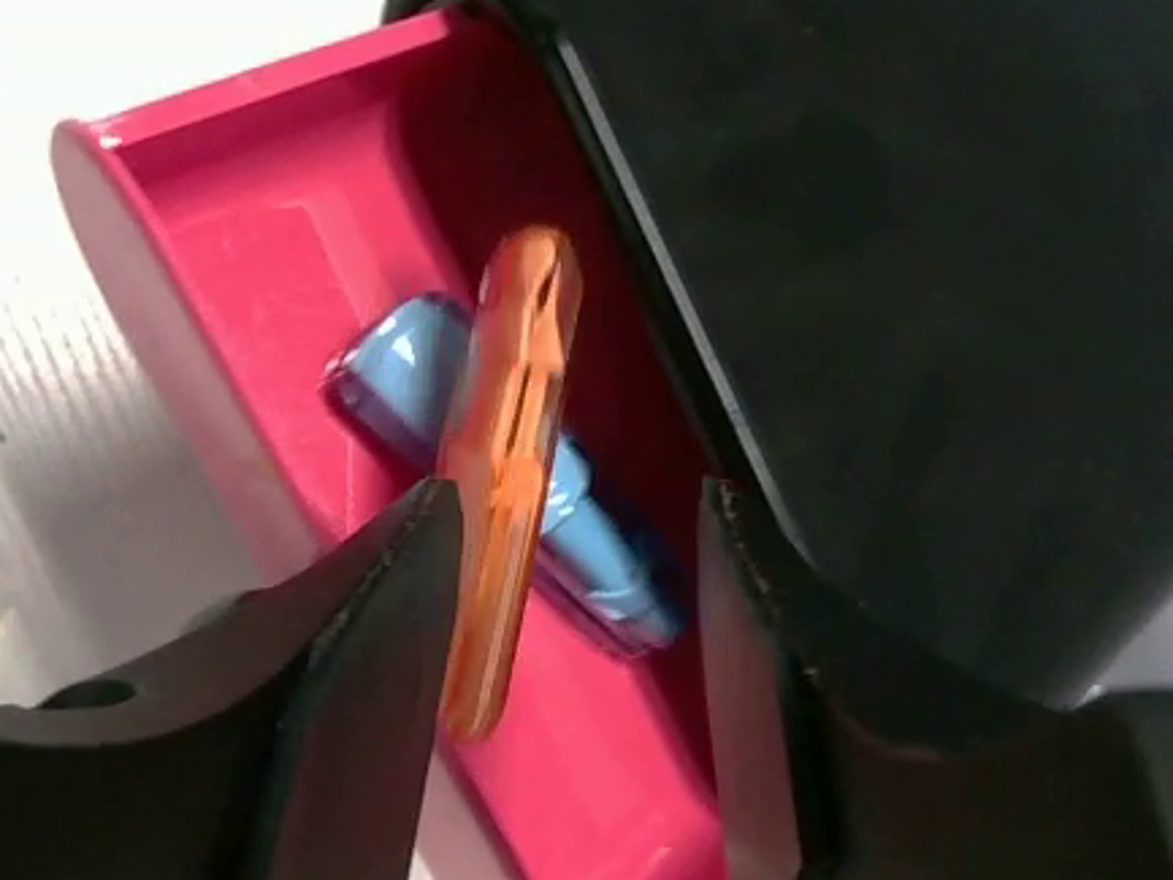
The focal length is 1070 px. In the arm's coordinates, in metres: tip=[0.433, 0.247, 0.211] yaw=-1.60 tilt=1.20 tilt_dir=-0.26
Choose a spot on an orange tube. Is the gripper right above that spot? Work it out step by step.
Orange tube: pixel (505, 453)
Where the gripper would land: (534, 514)
Error right in the picture ≈ -0.005 m
Error up in the picture ≈ 0.009 m
Picture right, in the arm's axes = (cos(yaw), sin(yaw)) = (cos(-1.60), sin(-1.60)) = (-0.029, -1.000)
Picture up, in the arm's axes = (-sin(yaw), cos(yaw)) = (1.000, -0.029)
Move = error right × picture right + error up × picture up = -0.005 × (-0.029, -1.000) + 0.009 × (1.000, -0.029) = (0.009, 0.005) m
New position = tip + move = (0.433, 0.247) + (0.009, 0.005) = (0.442, 0.252) m
Distance to move = √(0.009² + 0.005²) = 0.010 m
Lined up (within 0.02 m)? 0.010 < 0.02, so yes
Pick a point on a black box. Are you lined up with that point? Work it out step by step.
Black box: pixel (919, 209)
Where the gripper would land: (534, 514)
Error right in the picture ≈ 0.076 m
Error up in the picture ≈ 0.064 m
Picture right, in the arm's axes = (cos(yaw), sin(yaw)) = (cos(-1.60), sin(-1.60)) = (-0.029, -1.000)
Picture up, in the arm's axes = (-sin(yaw), cos(yaw)) = (1.000, -0.029)
Move = error right × picture right + error up × picture up = 0.076 × (-0.029, -1.000) + 0.064 × (1.000, -0.029) = (0.062, -0.078) m
New position = tip + move = (0.433, 0.247) + (0.062, -0.078) = (0.495, 0.169) m
Distance to move = √(0.062² + (-0.078)²) = 0.100 m
Lined up (within 0.02 m)? 0.100 ≥ 0.02, so no
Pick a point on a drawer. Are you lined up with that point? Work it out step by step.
Drawer: pixel (161, 304)
Where the gripper would land: (534, 514)
Error right in the picture ≈ -0.054 m
Error up in the picture ≈ 0.028 m
Picture right, in the arm's axes = (cos(yaw), sin(yaw)) = (cos(-1.60), sin(-1.60)) = (-0.029, -1.000)
Picture up, in the arm's axes = (-sin(yaw), cos(yaw)) = (1.000, -0.029)
Move = error right × picture right + error up × picture up = -0.054 × (-0.029, -1.000) + 0.028 × (1.000, -0.029) = (0.030, 0.053) m
New position = tip + move = (0.433, 0.247) + (0.030, 0.053) = (0.463, 0.300) m
Distance to move = √(0.030² + 0.053²) = 0.061 m
Lined up (within 0.02 m)? 0.061 ≥ 0.02, so no
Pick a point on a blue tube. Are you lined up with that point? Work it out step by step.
Blue tube: pixel (391, 372)
Where the gripper would land: (534, 514)
Error right in the picture ≈ -0.015 m
Error up in the picture ≈ 0.027 m
Picture right, in the arm's axes = (cos(yaw), sin(yaw)) = (cos(-1.60), sin(-1.60)) = (-0.029, -1.000)
Picture up, in the arm's axes = (-sin(yaw), cos(yaw)) = (1.000, -0.029)
Move = error right × picture right + error up × picture up = -0.015 × (-0.029, -1.000) + 0.027 × (1.000, -0.029) = (0.027, 0.014) m
New position = tip + move = (0.433, 0.247) + (0.027, 0.014) = (0.460, 0.261) m
Distance to move = √(0.027² + 0.014²) = 0.030 m
Lined up (within 0.02 m)? 0.030 ≥ 0.02, so no
